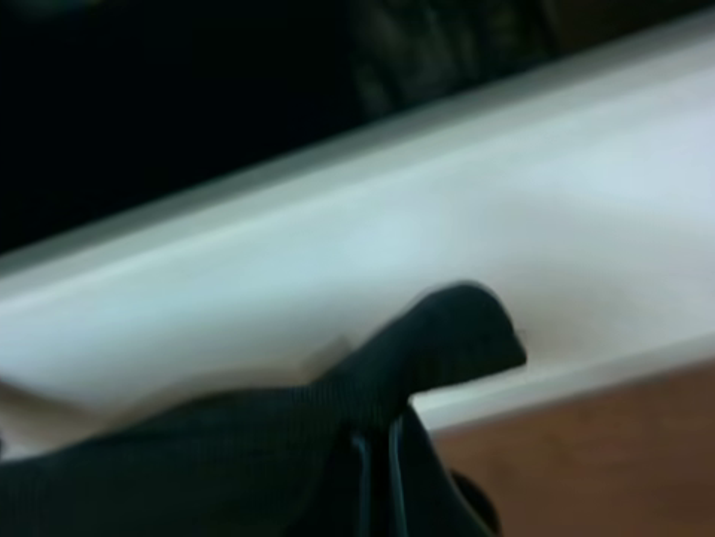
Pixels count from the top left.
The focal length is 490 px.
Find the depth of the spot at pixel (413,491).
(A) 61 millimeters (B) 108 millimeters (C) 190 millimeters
A

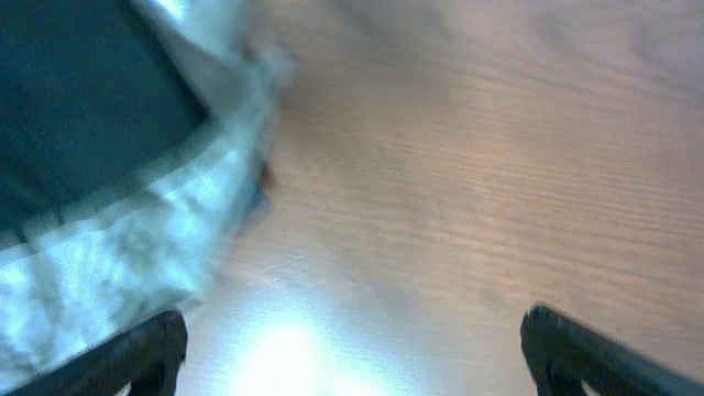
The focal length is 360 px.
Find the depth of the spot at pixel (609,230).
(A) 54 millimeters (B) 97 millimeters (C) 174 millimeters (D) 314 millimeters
D

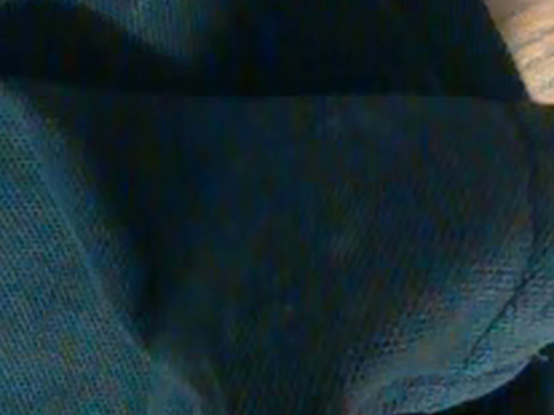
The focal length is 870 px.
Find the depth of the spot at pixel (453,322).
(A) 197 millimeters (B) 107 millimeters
B

